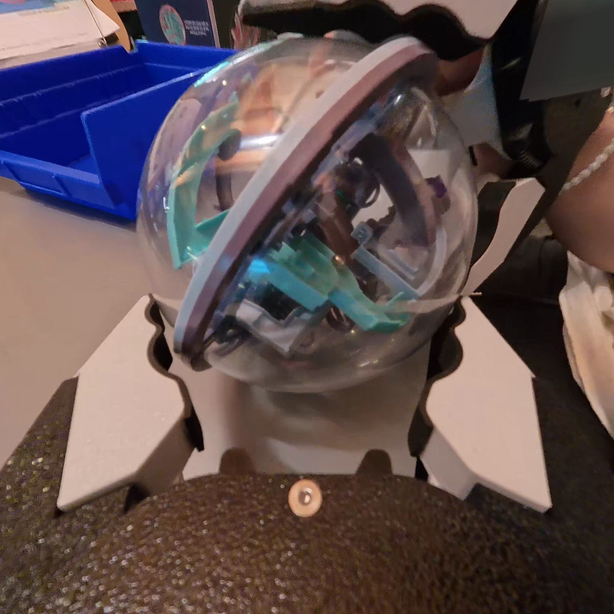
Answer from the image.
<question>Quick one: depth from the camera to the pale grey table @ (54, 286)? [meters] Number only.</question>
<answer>0.240</answer>
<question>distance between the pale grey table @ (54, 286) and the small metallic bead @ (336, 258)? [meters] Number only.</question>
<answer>0.279</answer>
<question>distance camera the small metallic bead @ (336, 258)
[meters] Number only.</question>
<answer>0.087</answer>
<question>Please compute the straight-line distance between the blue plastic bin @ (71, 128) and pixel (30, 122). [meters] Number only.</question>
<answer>0.045</answer>
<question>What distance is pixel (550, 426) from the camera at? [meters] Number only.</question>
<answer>0.066</answer>
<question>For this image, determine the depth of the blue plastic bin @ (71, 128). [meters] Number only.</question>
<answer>0.376</answer>
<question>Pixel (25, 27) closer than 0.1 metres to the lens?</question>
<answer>No.</answer>
